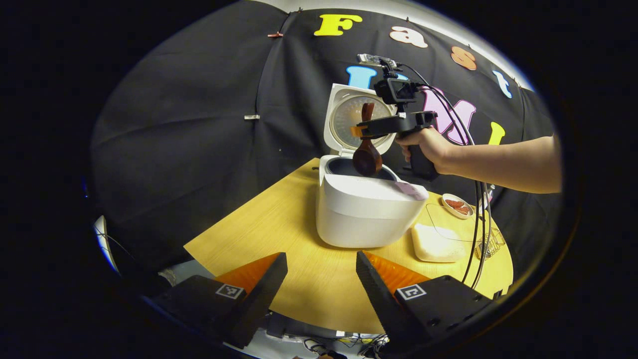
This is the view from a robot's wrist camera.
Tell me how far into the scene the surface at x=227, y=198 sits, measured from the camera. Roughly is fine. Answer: ~85 centimeters
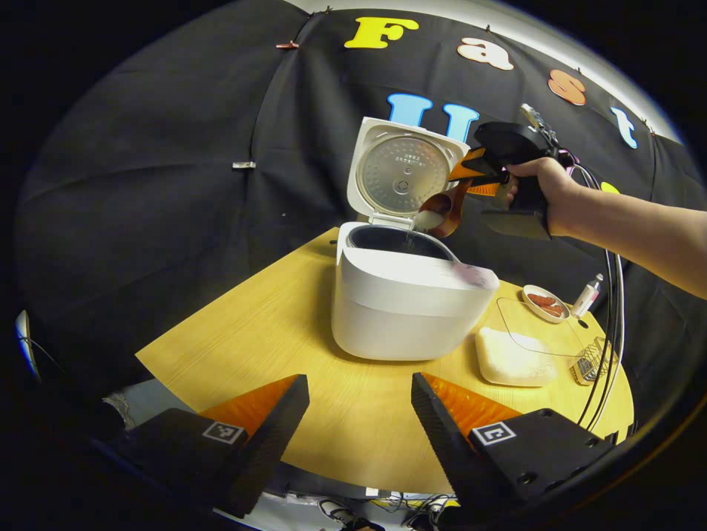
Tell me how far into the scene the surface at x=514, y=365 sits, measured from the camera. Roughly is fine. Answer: ~29 centimeters
